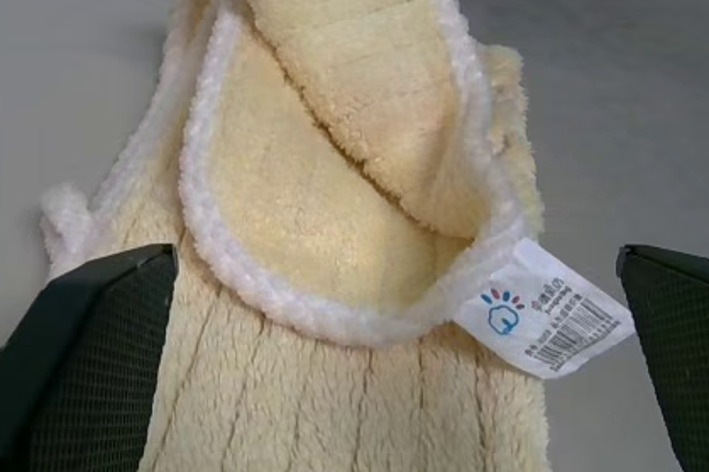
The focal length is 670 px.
> Does a 2 in opening suffice to grasp the white label across its width?
Yes
